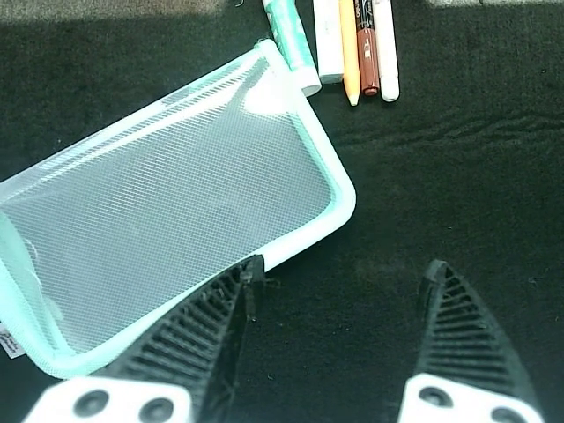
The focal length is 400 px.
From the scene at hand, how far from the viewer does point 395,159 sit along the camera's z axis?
27.4 centimetres

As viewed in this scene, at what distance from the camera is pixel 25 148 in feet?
0.96

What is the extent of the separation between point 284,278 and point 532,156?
0.600 feet

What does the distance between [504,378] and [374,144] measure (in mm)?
223

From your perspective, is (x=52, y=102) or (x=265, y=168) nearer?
(x=265, y=168)

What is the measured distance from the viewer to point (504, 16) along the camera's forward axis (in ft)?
0.89

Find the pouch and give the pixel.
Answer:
(177, 195)

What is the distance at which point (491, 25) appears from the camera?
271 millimetres

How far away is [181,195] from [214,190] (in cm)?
1.6

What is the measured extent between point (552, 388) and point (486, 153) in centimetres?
15.6

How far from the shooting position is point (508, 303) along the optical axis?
0.26m

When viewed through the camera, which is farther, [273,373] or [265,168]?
[273,373]

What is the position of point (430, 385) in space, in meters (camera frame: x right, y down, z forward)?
(0.024, 0.028, 0.062)

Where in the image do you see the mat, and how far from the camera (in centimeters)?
(441, 176), 27.0 centimeters

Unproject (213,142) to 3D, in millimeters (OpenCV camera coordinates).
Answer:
(-31, -31, 194)

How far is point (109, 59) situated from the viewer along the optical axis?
29.4cm

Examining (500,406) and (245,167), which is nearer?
(500,406)

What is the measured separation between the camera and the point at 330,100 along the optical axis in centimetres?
27.8

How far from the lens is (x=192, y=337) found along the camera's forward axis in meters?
0.08
